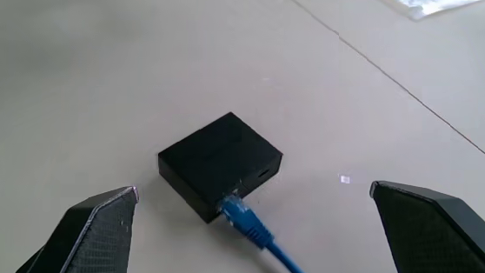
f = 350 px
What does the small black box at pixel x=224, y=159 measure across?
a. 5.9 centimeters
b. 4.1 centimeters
a

